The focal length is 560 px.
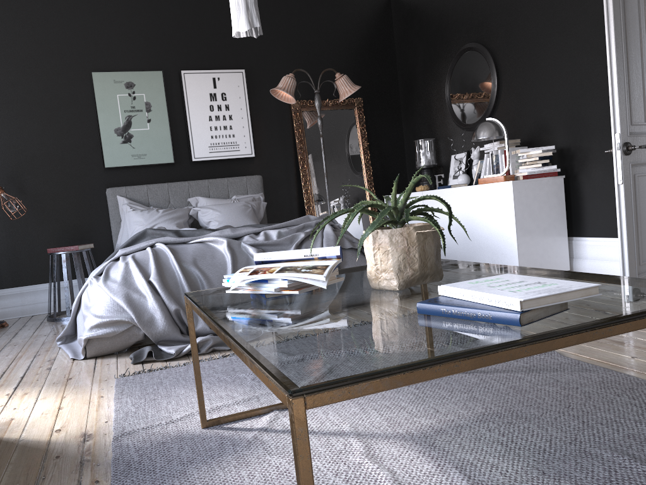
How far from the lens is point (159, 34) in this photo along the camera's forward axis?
21.2 ft

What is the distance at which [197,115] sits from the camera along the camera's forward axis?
6.60 m

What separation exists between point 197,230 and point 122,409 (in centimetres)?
217

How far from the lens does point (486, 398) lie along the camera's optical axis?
227 cm

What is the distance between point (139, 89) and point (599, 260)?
509 cm

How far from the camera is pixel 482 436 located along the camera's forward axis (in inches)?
75.8

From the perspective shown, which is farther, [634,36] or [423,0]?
[423,0]

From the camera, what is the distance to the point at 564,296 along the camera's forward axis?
118 cm

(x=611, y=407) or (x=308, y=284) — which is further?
(x=611, y=407)

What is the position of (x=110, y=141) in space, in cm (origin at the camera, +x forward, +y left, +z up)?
(628, 238, 126)

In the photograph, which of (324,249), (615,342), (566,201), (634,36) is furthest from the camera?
(566,201)

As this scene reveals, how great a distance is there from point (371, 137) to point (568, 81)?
9.81 feet

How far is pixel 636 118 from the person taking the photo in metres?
3.41

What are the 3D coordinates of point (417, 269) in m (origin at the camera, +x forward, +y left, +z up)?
(1.72, -0.29, -0.05)

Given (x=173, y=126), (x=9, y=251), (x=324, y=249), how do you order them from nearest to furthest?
(x=324, y=249), (x=9, y=251), (x=173, y=126)

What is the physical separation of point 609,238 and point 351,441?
3.60 metres

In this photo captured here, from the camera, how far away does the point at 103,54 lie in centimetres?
626

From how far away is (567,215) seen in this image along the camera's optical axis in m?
5.07

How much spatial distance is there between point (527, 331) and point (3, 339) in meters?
4.94

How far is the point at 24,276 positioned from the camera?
6.08m

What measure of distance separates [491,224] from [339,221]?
2489 millimetres

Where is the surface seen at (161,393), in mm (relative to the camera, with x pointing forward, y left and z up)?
(2807, 809, -699)
